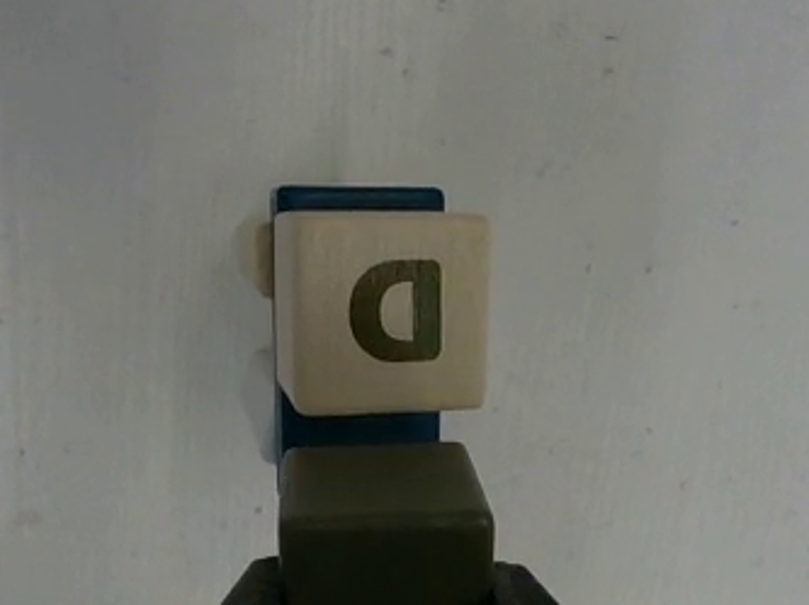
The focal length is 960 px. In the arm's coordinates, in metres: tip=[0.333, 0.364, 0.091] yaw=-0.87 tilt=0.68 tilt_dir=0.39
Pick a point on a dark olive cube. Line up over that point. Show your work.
Dark olive cube: pixel (382, 526)
Spot straight below the gripper: (397, 560)
Error right in the picture ≈ -0.006 m
Error up in the picture ≈ 0.012 m
Picture right, in the arm's axes = (cos(yaw), sin(yaw)) = (cos(-0.87), sin(-0.87)) = (0.645, -0.764)
Picture up, in the arm's axes = (-sin(yaw), cos(yaw)) = (0.764, 0.645)
Move = error right × picture right + error up × picture up = -0.006 × (0.645, -0.764) + 0.012 × (0.764, 0.645) = (0.005, 0.012) m
Target = tip + move = (0.333, 0.364) + (0.005, 0.012) = (0.338, 0.376) m
Distance to move = √(0.005² + 0.012²) = 0.013 m
Lined up to begin with (within 0.02 m)? 0.013 < 0.02, so yes
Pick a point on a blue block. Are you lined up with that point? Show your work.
Blue block: pixel (297, 428)
Spot straight below the gripper: (397, 560)
Error right in the picture ≈ -0.012 m
Error up in the picture ≈ 0.018 m
Picture right, in the arm's axes = (cos(yaw), sin(yaw)) = (cos(-0.87), sin(-0.87)) = (0.645, -0.764)
Picture up, in the arm's axes = (-sin(yaw), cos(yaw)) = (0.764, 0.645)
Move = error right × picture right + error up × picture up = -0.012 × (0.645, -0.764) + 0.018 × (0.764, 0.645) = (0.006, 0.021) m
Target = tip + move = (0.333, 0.364) + (0.006, 0.021) = (0.339, 0.385) m
Distance to move = √(0.006² + 0.021²) = 0.022 m
Lined up (within 0.02 m)? 0.022 ≥ 0.02, so no
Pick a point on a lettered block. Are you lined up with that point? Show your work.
Lettered block: pixel (377, 290)
Spot straight below the gripper: (397, 560)
Error right in the picture ≈ -0.001 m
Error up in the picture ≈ 0.042 m
Picture right, in the arm's axes = (cos(yaw), sin(yaw)) = (cos(-0.87), sin(-0.87)) = (0.645, -0.764)
Picture up, in the arm's axes = (-sin(yaw), cos(yaw)) = (0.764, 0.645)
Move = error right × picture right + error up × picture up = -0.001 × (0.645, -0.764) + 0.042 × (0.764, 0.645) = (0.031, 0.028) m
Target = tip + move = (0.333, 0.364) + (0.031, 0.028) = (0.364, 0.392) m
Distance to move = √(0.031² + 0.028²) = 0.042 m
Lined up (within 0.02 m)? 0.042 ≥ 0.02, so no
